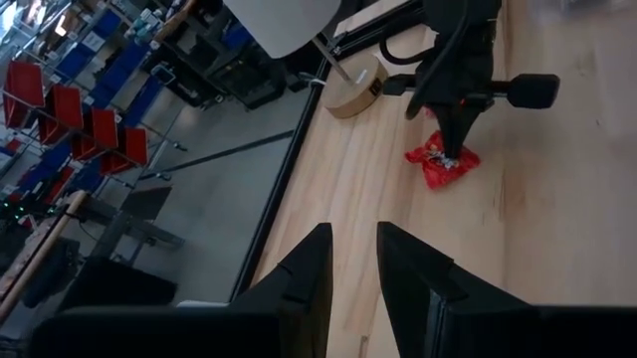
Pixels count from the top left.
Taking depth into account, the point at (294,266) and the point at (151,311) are four centimetres apart.
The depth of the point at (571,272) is twenty-eight centimetres.
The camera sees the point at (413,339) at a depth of seven centimetres.
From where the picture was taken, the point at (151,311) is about four centimetres away.
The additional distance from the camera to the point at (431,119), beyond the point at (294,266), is forty-one centimetres.
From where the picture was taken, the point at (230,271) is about two hundred eight centimetres away.
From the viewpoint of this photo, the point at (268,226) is sixty centimetres away.
